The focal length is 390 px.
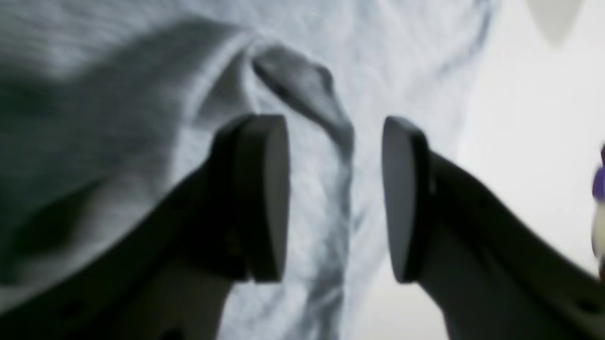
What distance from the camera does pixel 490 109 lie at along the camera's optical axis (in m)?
0.299

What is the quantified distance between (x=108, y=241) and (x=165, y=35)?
0.077 meters

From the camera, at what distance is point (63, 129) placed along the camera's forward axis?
0.432ft

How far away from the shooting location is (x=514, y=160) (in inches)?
13.26

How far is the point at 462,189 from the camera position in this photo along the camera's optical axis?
7.9 cm

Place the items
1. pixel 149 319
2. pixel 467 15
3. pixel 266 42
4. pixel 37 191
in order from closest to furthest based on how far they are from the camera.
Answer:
pixel 149 319 → pixel 37 191 → pixel 266 42 → pixel 467 15

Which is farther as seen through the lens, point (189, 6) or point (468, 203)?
point (189, 6)

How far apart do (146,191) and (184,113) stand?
1.23 inches

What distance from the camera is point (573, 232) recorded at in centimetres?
46.5

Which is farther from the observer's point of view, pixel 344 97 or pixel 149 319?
pixel 344 97

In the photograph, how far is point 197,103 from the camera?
152 mm

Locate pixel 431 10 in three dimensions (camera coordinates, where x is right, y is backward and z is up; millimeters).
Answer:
(82, -240, 101)

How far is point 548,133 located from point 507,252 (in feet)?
1.273

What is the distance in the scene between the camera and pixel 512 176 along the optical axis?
0.338 meters

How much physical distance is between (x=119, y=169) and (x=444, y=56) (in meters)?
0.209

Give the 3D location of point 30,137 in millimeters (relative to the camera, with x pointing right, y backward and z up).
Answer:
(-84, -127, 10)

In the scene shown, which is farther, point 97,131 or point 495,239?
point 97,131

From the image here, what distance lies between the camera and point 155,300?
0.065m

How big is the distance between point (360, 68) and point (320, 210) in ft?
0.259

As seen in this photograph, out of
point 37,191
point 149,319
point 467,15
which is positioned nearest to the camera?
point 149,319

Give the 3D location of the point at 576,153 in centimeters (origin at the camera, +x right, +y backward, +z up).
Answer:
(33.3, -44.3, 2.1)

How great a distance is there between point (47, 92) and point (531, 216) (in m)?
0.402

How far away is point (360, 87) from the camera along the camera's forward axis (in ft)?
0.688
